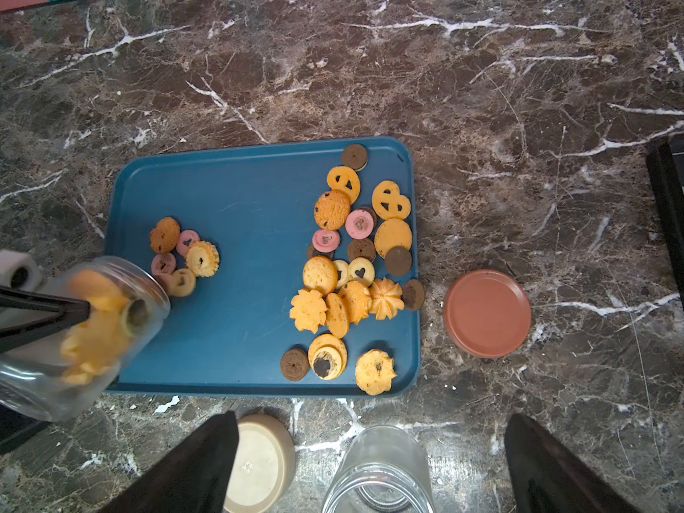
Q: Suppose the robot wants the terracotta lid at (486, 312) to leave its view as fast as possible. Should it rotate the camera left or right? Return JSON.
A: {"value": "left"}
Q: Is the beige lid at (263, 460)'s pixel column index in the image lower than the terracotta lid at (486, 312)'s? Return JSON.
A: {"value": "yes"}
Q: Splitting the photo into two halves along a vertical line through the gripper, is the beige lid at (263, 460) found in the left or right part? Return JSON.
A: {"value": "left"}
